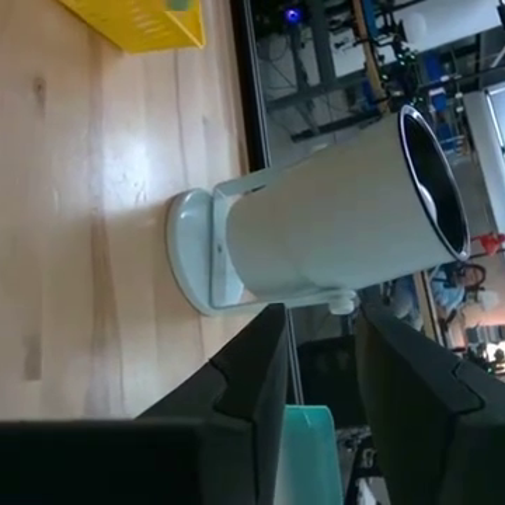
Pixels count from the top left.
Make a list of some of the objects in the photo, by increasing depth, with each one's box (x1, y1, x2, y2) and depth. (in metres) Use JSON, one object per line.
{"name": "white metal lamp", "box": [167, 107, 470, 316], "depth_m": 0.268}
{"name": "teal plastic bin", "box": [275, 405, 342, 505], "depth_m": 0.370}

